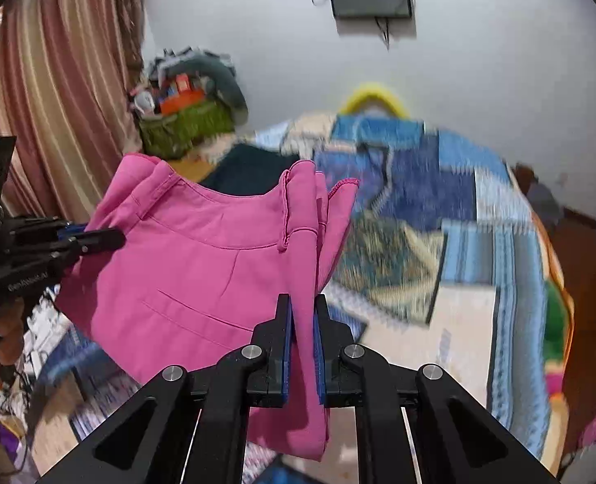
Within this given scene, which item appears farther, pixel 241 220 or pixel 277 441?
pixel 241 220

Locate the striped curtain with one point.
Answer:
(50, 91)

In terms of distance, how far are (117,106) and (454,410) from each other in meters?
2.079

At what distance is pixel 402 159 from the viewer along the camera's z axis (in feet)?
1.767

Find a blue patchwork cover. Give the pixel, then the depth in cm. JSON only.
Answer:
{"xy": [448, 222], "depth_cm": 39.9}

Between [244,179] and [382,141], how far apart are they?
0.365m

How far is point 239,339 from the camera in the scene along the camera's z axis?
136 millimetres

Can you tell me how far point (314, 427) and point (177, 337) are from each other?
0.102m

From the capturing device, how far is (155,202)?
0.633 ft

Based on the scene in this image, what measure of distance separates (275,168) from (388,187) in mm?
237

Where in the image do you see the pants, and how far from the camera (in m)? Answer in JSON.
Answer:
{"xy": [207, 264], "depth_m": 0.174}

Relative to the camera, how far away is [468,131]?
106.3cm

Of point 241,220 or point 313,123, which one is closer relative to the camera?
point 241,220

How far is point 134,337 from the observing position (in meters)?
0.140

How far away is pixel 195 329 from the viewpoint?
0.145m

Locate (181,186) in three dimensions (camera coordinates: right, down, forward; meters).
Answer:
(-0.104, -0.049, 0.207)

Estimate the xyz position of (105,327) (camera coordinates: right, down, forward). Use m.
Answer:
(-0.143, 0.064, 0.140)

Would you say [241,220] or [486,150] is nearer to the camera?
[241,220]

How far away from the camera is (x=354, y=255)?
35.5 centimetres

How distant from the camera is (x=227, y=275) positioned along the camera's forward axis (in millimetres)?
165
